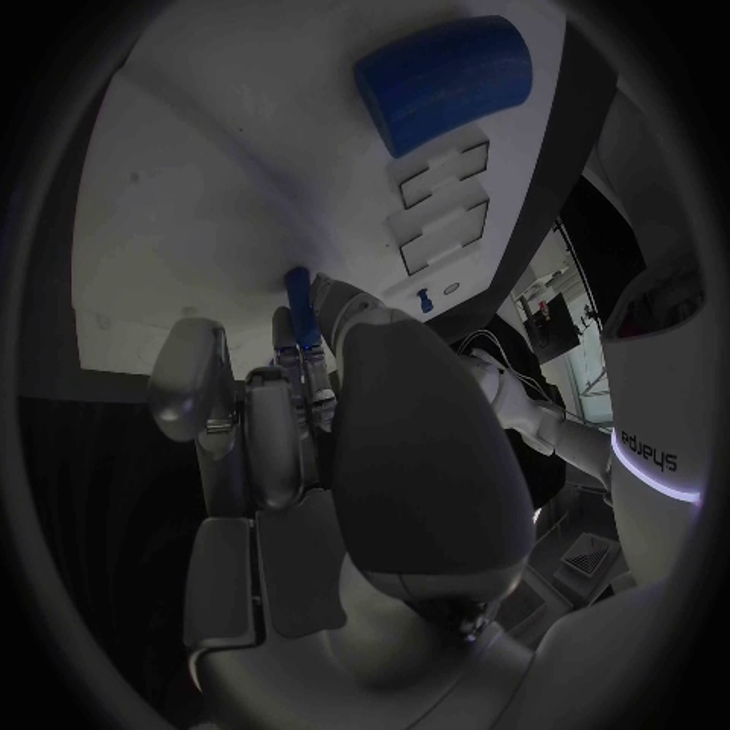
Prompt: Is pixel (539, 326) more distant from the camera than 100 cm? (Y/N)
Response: Y

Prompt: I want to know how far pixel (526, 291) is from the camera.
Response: approximately 119.8 cm

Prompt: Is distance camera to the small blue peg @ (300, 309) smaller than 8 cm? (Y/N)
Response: N

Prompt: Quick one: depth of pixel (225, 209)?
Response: approximately 6.7 cm

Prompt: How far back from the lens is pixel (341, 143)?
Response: approximately 7.4 cm

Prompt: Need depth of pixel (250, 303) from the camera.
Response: approximately 12.7 cm

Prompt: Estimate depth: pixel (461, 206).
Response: approximately 10.9 cm

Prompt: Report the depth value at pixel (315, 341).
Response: approximately 13.5 cm

